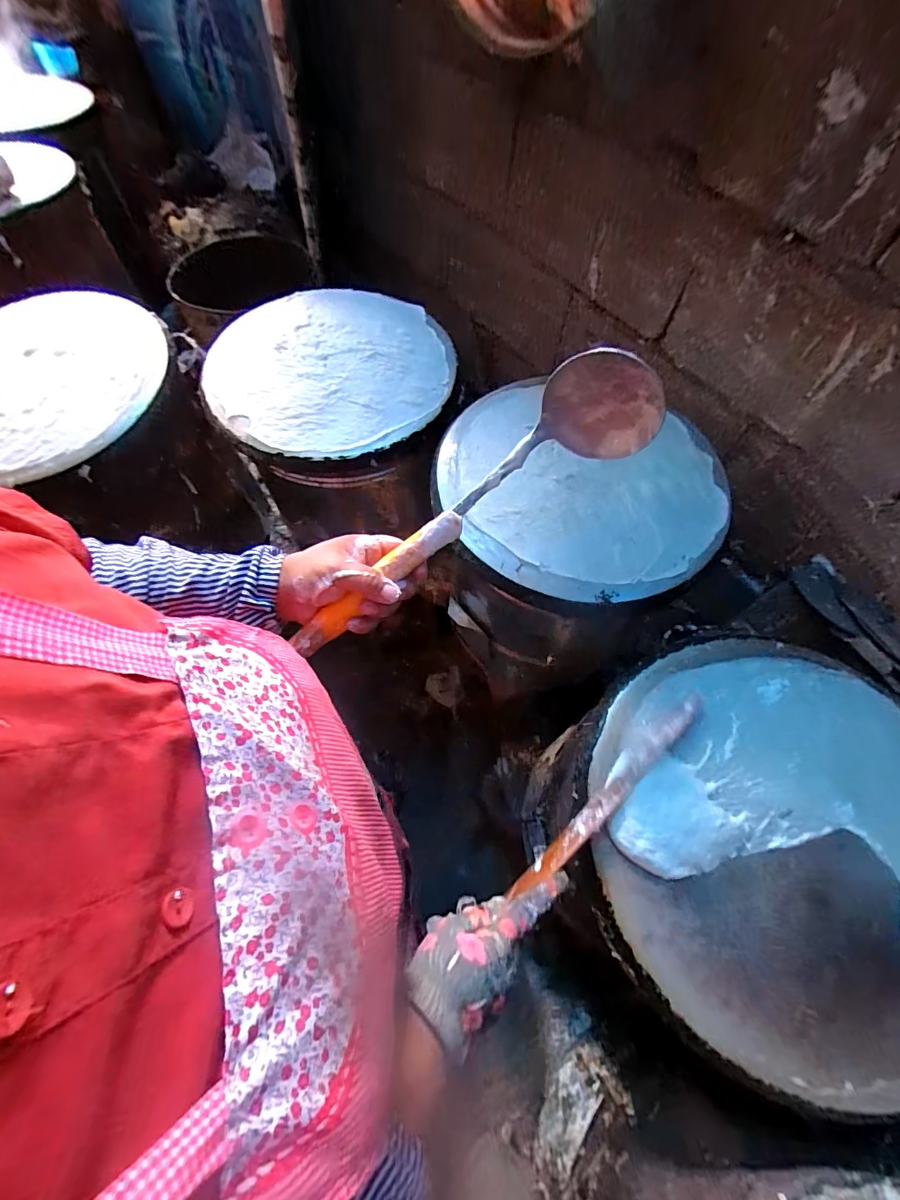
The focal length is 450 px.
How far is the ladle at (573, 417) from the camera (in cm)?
36.2
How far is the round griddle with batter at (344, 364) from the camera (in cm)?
68.0
